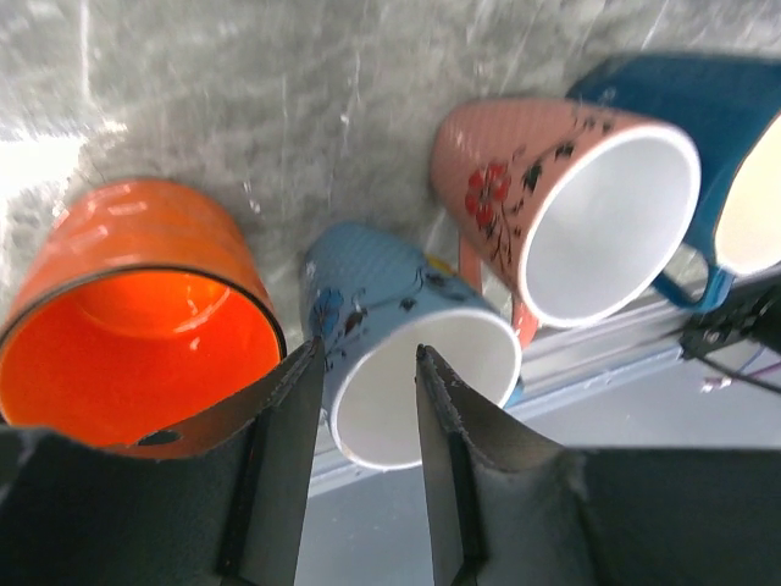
**To make the dark blue cup at (723, 98)'s bounding box enclose the orange cup at (142, 320) as well, do you extend it on the left or right side?**
left

**If the image is rotated 180 degrees, which side of the handle at (720, 280) does the orange cup at (142, 320) end up on: left or right?**
right

**For the handle at (720, 280) to be deleted by the crop, which half of the frame should be trimmed off, left or right?**
right

**Ignoring the half of the frame that the dark blue cup at (723, 98) is missing from, which half remains to look at, right or left?**
right

